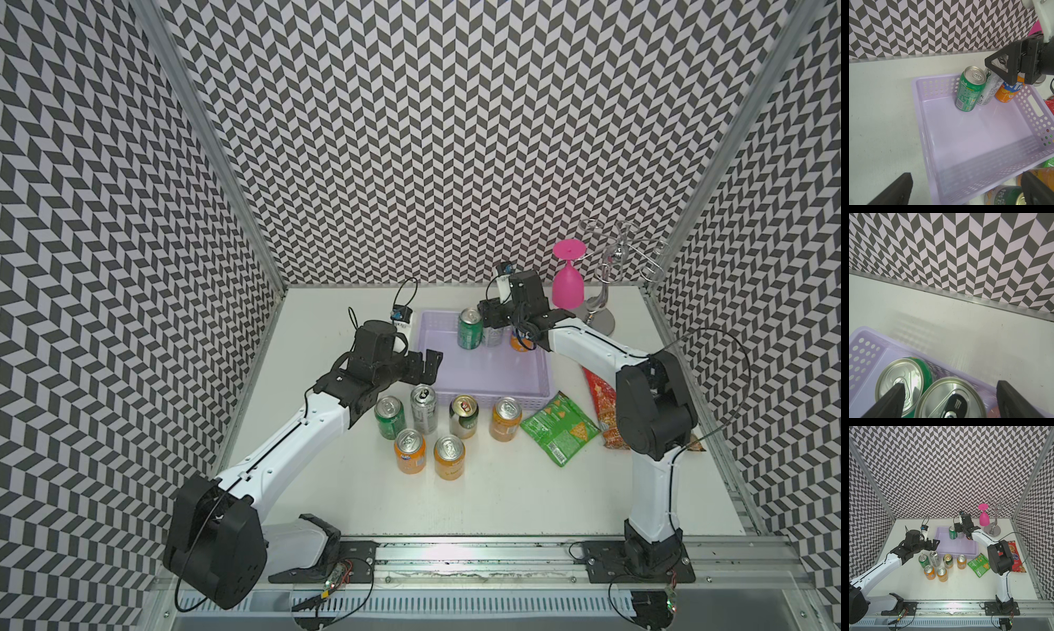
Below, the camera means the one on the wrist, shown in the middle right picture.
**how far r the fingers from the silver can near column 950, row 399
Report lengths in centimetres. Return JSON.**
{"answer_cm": 0.9}

